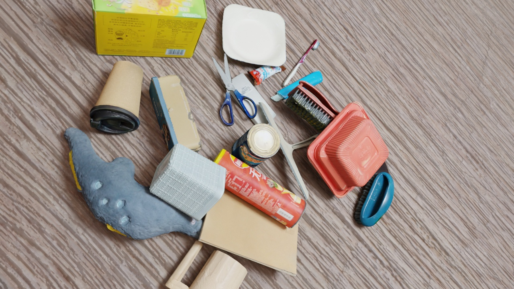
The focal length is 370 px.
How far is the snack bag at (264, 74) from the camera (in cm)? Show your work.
Edge pixels: (253, 83), (284, 67)
True span across the view ~ 8.5 cm
Apparent span = sqrt((284 - 253)**2 + (83 - 67)**2) = 35 px
Distance from the camera = focal length * true span / apparent span = 370 * 8.5 / 35 = 89.9 cm
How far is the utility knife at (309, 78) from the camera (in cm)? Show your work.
Edge pixels: (271, 99), (322, 74)
True span across the view ~ 14.3 cm
Apparent span = sqrt((322 - 271)**2 + (99 - 74)**2) = 57 px
Distance from the camera = focal length * true span / apparent span = 370 * 14.3 / 57 = 92.8 cm
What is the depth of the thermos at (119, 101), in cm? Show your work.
Edge pixels: (117, 61), (117, 134)
True span across the view ~ 14.5 cm
Apparent span = 134 - 61 = 73 px
Distance from the camera = focal length * true span / apparent span = 370 * 14.5 / 73 = 73.5 cm
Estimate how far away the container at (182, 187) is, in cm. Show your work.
Edge pixels: (159, 163), (219, 199)
True span across the view ~ 13.1 cm
Apparent span = sqrt((219 - 159)**2 + (199 - 163)**2) = 70 px
Distance from the camera = focal length * true span / apparent span = 370 * 13.1 / 70 = 69.2 cm
